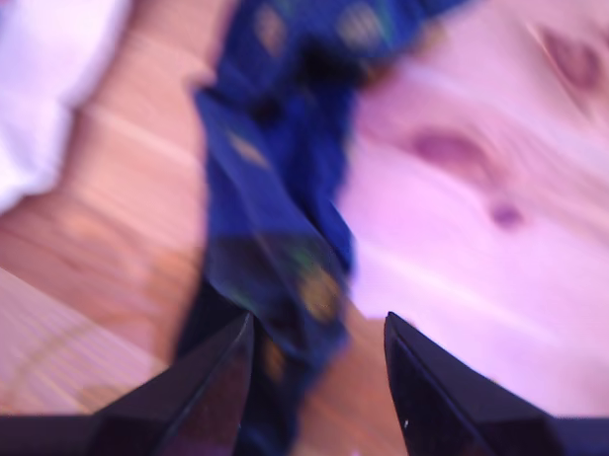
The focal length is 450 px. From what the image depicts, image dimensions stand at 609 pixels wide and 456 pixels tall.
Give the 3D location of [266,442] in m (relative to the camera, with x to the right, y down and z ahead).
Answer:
(-0.017, 0.094, 0.195)

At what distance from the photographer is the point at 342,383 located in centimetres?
20.1

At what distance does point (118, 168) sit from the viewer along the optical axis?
0.229 m

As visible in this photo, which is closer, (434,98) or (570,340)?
(570,340)

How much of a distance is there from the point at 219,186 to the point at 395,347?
0.393ft

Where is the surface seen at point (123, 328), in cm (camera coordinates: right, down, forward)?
(-8.5, 4.7, 21.3)

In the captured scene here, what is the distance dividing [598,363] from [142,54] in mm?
267

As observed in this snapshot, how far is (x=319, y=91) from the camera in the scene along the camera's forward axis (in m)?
0.217

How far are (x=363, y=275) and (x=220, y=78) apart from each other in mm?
120

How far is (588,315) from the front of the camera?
0.657 feet

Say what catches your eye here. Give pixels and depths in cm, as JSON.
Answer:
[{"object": "blurred navy dotted sock", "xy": [275, 221], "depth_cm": 19.2}]

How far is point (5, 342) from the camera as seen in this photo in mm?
215

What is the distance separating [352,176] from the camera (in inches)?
8.68

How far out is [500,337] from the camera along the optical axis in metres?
0.201

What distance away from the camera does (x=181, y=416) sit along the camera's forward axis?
79 millimetres

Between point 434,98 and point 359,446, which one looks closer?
point 359,446

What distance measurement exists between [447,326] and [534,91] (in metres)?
0.126
